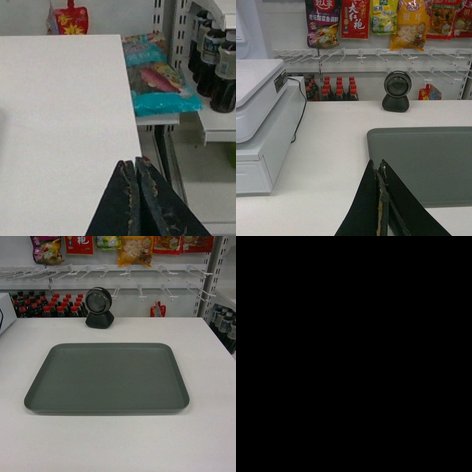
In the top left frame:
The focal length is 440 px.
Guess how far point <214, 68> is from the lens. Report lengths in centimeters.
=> Roughly 106.8 cm.
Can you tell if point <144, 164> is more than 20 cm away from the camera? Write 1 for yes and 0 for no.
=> 0
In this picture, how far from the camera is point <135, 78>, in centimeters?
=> 103.8 cm or so.
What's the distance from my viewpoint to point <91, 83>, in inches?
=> Close to 25.0 in.
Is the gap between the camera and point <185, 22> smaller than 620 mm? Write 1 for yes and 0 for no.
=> 0
